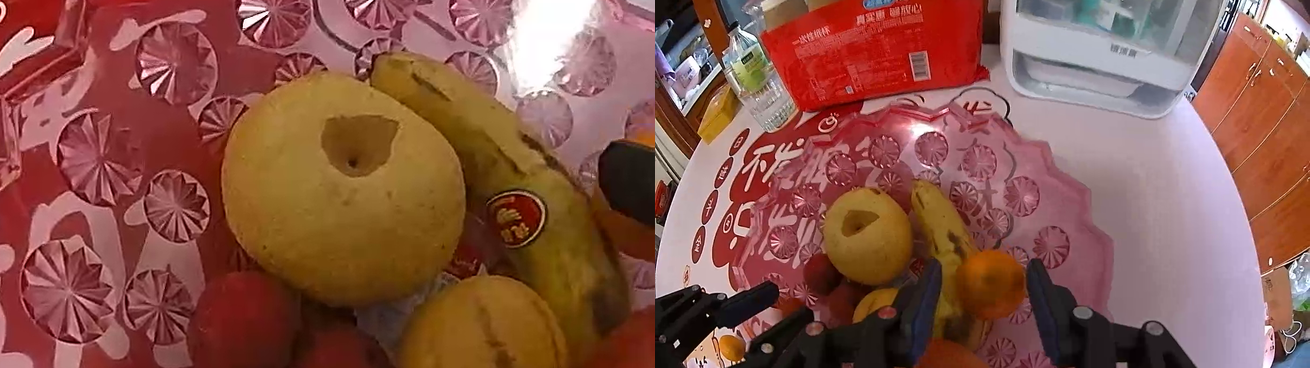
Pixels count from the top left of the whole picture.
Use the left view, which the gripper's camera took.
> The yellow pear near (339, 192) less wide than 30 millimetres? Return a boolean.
false
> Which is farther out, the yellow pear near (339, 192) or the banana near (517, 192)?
The banana is further.
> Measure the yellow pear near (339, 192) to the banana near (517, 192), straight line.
About 0.07 metres, straight-line.
